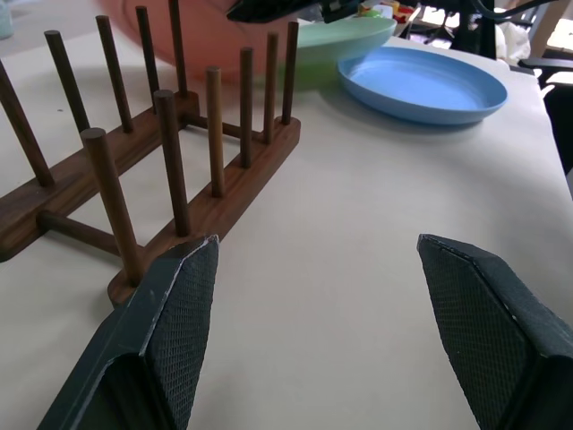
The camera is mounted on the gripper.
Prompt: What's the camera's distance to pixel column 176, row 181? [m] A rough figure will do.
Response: Maybe 0.18 meters.

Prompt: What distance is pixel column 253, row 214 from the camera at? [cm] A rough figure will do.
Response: Looks like 25 centimeters.

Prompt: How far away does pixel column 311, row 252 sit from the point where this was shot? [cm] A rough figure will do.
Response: Estimated at 22 centimeters.

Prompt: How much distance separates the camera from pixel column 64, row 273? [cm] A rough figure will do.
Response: 19 centimeters or so.

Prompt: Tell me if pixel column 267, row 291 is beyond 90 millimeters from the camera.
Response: yes

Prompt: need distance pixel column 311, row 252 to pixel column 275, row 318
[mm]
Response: The distance is about 55 millimeters.

